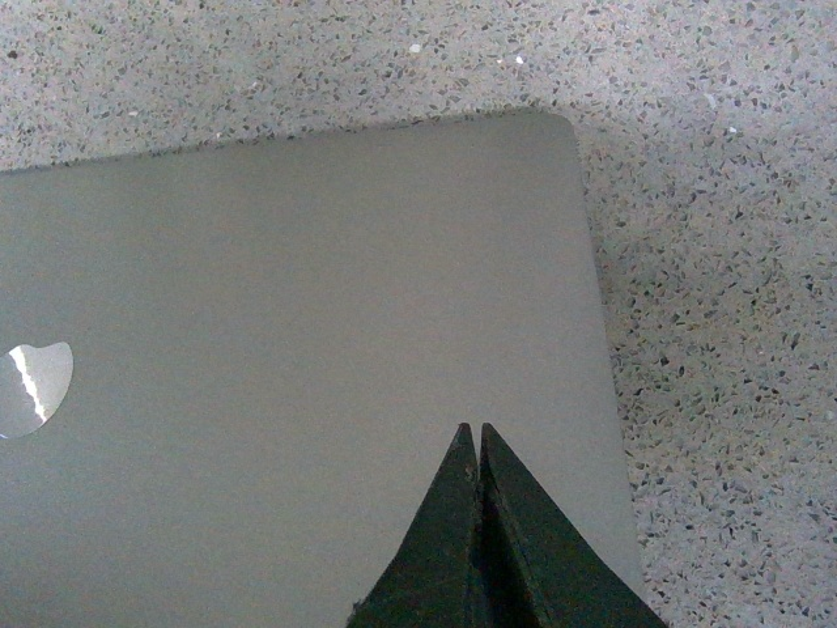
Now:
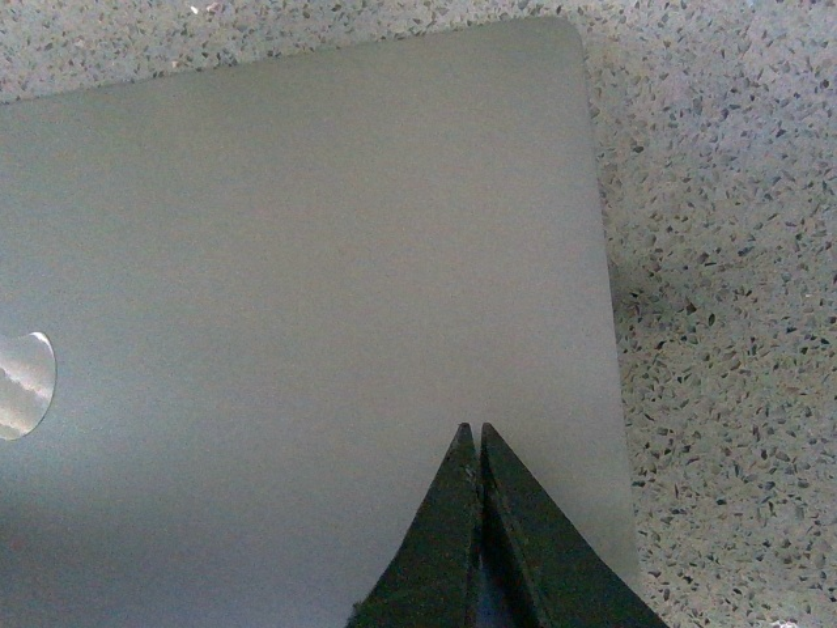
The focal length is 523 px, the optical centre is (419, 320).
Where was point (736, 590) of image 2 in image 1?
[702, 603]
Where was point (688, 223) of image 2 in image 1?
[662, 288]
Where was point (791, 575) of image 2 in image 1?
[748, 590]
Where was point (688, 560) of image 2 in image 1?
[661, 577]
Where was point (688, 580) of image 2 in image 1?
[662, 593]
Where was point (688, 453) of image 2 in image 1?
[662, 484]
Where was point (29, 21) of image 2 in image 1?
[89, 91]
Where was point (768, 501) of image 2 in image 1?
[728, 525]
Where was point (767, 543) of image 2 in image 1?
[727, 563]
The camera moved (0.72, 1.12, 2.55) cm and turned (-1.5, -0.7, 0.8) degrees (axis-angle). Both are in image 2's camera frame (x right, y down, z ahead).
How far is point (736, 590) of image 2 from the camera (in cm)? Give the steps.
In image 1: (702, 603)
Lens distortion: small
With the camera's turn undone = (702, 603) rotated by (1.5, 0.7, -0.8) degrees = (710, 583)
Parallax in x = 710 - 736 = -26 px
Pixels from centre = 710 - 419 = 291 px
Depth = (focal length × move right - pixels from centre × move ahead) / parallax = (523 × 0.72 - 291 × 2.55) / (-26) = (376.56 - 742.05) / (-26) = -365.49 / (-26) = 14.1 cm
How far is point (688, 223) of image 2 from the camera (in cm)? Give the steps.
In image 1: (662, 288)
Lens distortion: small
With the camera's turn undone = (662, 288) rotated by (1.5, 0.7, -0.8) degrees = (670, 271)
Parallax in y = 271 - 223 = 48 px
Pixels from centre = 271 - 320 = -49 px
Depth = (focal length × move down - pixels from centre × move ahead) / parallax = (523 × 1.12 - (-49) × 2.55) / 48 = (585.76 - (-124.95)) / 48 = 710.71 / 48 = 14.8 cm
